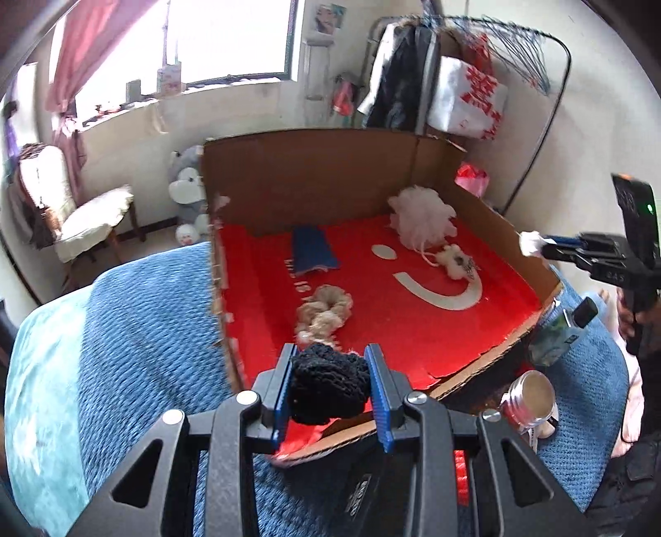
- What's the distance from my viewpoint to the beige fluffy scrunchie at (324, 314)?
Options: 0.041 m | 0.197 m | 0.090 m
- 0.197 m
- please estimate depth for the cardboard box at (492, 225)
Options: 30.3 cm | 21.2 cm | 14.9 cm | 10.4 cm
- 30.3 cm
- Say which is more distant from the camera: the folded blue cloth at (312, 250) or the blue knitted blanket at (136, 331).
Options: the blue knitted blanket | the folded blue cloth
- the folded blue cloth
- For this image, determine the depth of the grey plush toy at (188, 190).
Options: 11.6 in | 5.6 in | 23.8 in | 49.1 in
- 49.1 in
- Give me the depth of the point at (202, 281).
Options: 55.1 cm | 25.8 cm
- 25.8 cm
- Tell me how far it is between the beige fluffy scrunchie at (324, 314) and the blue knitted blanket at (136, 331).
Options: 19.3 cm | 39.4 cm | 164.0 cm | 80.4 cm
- 19.3 cm
